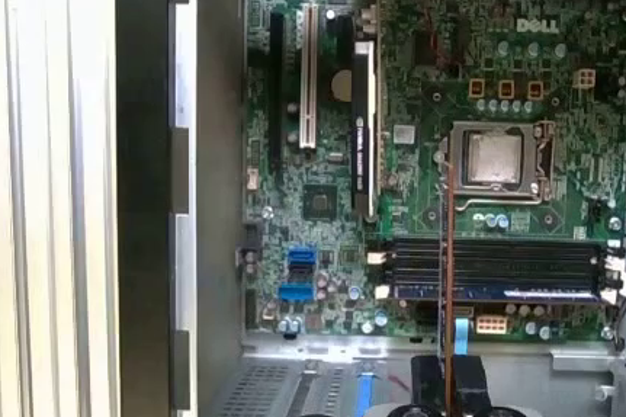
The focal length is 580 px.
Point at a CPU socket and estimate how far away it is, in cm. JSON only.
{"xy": [493, 151], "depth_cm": 36.0}
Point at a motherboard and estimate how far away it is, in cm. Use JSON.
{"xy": [506, 84], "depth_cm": 35.8}
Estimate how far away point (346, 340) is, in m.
0.384
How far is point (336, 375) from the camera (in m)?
0.361
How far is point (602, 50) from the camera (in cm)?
36.1
